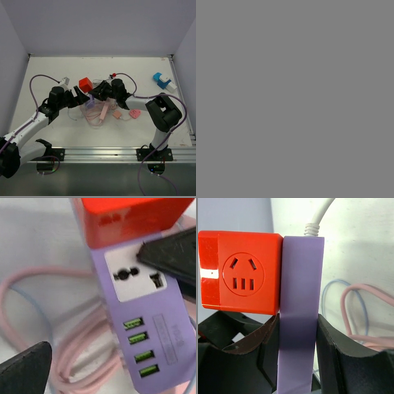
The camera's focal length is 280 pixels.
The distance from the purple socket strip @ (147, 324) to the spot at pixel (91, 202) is 3.4 in.
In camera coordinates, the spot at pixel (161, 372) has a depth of 6.9 in.
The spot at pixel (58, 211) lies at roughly 11.1 in from the camera.
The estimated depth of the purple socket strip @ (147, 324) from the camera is 6.9 in.
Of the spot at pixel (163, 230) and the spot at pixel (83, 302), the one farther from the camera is the spot at pixel (83, 302).
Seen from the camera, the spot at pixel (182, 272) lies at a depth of 6.8 in.
